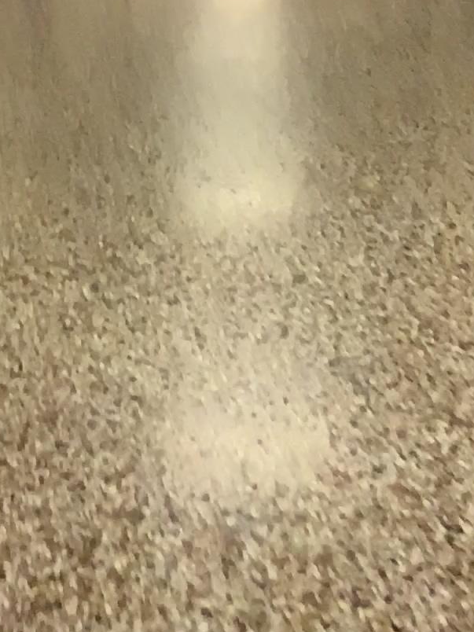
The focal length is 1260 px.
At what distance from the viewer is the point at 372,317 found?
9.64 ft

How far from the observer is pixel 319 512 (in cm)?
229

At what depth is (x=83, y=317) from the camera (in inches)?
118

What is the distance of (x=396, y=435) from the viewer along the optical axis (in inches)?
98.4

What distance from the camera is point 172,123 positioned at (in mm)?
4260

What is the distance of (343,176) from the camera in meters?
3.77

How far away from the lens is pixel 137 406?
2.64 metres

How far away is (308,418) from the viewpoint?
257cm
